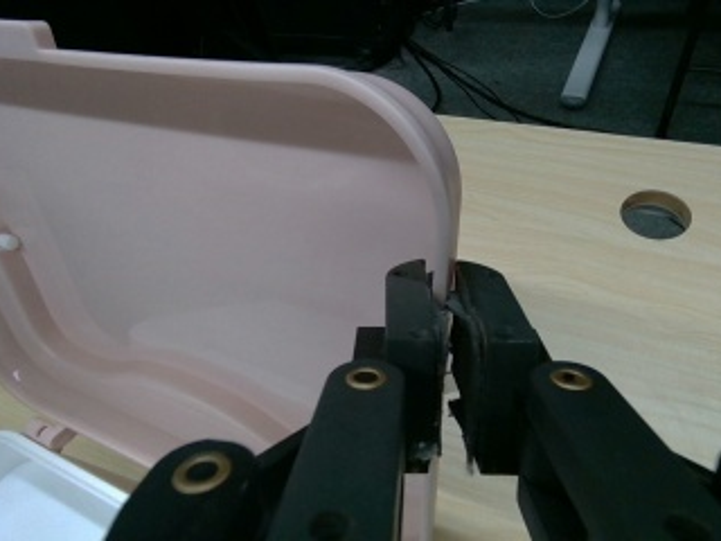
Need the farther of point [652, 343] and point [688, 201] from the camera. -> Point [688, 201].
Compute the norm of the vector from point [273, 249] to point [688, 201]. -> ~34.1 cm.
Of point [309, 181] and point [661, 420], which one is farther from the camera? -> Point [661, 420].
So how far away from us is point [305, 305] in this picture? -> ~16.6 cm.
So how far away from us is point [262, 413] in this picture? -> ~19.8 cm.
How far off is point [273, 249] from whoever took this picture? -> ~16.4 cm.
